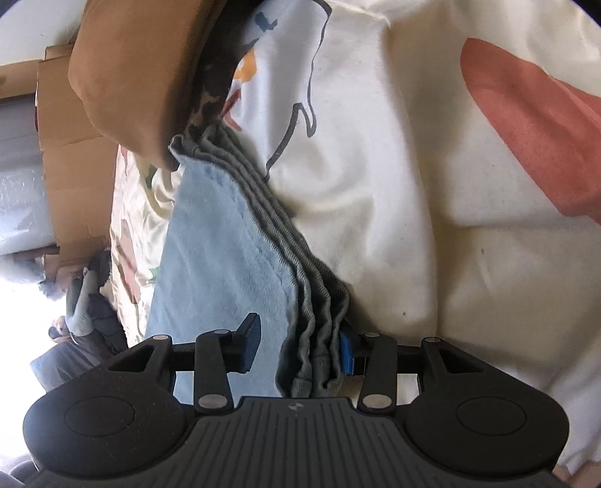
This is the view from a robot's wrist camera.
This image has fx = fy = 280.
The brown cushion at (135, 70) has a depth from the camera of 14.9 cm.
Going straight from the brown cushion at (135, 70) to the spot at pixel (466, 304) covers 25.0 cm.
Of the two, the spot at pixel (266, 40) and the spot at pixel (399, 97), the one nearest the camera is the spot at pixel (399, 97).
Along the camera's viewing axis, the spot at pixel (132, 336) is 68.2 cm out.
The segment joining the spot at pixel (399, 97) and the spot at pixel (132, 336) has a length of 84.2 cm.
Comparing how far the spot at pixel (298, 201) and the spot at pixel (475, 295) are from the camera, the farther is the spot at pixel (298, 201).
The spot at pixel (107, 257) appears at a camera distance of 81.9 cm.
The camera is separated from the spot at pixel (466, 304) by 9.2 cm.
